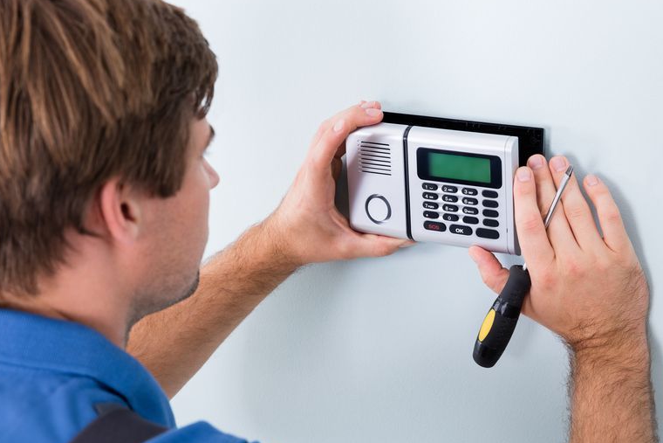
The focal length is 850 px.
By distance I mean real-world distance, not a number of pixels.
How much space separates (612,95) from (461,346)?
32cm

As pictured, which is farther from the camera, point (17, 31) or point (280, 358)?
point (280, 358)

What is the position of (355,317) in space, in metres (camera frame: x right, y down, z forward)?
(0.03, 0.11, 0.97)

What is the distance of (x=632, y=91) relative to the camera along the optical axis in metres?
0.74

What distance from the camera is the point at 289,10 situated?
87 cm

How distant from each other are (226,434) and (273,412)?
38 centimetres

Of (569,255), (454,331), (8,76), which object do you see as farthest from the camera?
(454,331)

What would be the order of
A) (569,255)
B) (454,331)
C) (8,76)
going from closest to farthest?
(8,76)
(569,255)
(454,331)

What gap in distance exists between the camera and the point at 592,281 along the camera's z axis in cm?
77

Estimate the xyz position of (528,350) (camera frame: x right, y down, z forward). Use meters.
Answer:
(0.20, 0.13, 0.88)

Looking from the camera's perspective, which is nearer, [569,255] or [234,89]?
[569,255]

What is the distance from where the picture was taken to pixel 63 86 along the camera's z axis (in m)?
0.66

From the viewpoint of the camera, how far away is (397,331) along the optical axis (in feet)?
3.11

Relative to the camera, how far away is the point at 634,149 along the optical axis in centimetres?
76

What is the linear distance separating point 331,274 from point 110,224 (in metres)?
0.31

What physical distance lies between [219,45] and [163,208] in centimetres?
26

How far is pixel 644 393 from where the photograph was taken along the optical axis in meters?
0.80

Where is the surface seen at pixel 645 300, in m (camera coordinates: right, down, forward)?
(0.30, 0.07, 0.79)

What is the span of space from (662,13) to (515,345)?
1.19ft

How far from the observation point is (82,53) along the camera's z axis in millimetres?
662

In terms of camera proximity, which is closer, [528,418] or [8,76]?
[8,76]

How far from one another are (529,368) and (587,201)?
20 centimetres

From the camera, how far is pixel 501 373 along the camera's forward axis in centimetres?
90
